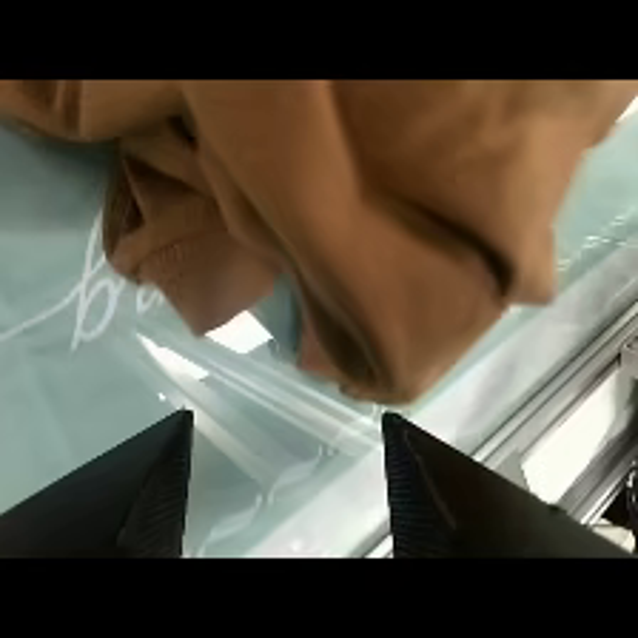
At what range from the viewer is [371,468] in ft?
1.06

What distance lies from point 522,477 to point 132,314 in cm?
30.6

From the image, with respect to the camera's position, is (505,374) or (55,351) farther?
(505,374)

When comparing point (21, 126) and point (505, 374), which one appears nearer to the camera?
point (21, 126)

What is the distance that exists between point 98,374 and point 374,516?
0.573 ft

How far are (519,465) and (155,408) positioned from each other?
0.28m

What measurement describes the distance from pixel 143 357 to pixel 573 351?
31.6 centimetres

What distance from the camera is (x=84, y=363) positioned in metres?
0.21

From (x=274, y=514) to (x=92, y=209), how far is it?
0.15m

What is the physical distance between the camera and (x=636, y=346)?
48.8cm

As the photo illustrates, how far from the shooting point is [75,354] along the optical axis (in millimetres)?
210

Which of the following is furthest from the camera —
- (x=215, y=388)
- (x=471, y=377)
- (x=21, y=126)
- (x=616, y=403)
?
(x=616, y=403)

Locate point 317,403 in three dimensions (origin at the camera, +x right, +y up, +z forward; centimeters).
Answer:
(0.8, -3.1, 28.7)

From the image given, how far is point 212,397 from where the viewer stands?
0.25m

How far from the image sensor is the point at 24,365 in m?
0.20

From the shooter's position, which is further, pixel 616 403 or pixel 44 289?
pixel 616 403

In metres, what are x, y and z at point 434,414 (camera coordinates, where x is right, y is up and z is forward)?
(0.070, -0.043, 0.351)

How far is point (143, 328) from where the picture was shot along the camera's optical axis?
0.22m

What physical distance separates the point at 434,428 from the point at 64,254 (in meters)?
0.22

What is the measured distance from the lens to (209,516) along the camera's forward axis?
0.27 meters

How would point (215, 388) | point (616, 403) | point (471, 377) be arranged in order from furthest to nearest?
point (616, 403)
point (471, 377)
point (215, 388)

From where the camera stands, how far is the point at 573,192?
385 mm

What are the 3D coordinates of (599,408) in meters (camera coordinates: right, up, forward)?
(0.215, -0.056, 0.488)
